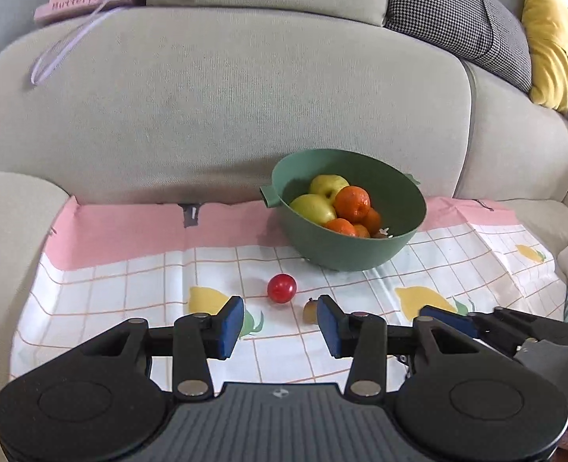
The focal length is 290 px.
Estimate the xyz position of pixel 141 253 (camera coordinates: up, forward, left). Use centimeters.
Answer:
(-2.7, 33.0, 17.4)

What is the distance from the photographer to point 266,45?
0.362 m

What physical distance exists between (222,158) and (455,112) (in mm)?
455

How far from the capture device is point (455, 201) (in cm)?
50.3

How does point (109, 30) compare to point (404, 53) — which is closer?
point (109, 30)

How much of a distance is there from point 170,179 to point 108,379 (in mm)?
388

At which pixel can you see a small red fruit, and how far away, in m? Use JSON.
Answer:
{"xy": [282, 288], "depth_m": 0.298}

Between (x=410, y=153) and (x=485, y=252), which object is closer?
(x=485, y=252)

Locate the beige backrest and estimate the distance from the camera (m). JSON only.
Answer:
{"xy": [220, 107], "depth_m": 0.378}

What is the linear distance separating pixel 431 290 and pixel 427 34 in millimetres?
488

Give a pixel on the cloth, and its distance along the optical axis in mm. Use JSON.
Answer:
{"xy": [152, 268], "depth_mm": 314}

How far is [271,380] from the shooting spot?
0.250 metres

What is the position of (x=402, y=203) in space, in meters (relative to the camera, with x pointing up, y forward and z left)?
(0.038, 0.386, -0.164)

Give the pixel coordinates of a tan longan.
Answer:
[310,311]

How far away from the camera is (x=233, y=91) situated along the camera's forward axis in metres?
0.374

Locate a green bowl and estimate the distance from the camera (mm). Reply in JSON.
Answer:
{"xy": [362, 251], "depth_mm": 292}

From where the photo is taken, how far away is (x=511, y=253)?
42.4 cm

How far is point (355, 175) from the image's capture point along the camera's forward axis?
43.1 cm

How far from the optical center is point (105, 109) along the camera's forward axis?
1.100 feet

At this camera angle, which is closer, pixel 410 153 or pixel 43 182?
pixel 43 182

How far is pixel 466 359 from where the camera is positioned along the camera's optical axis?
0.209 ft

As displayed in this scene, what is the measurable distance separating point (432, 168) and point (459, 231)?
0.485ft
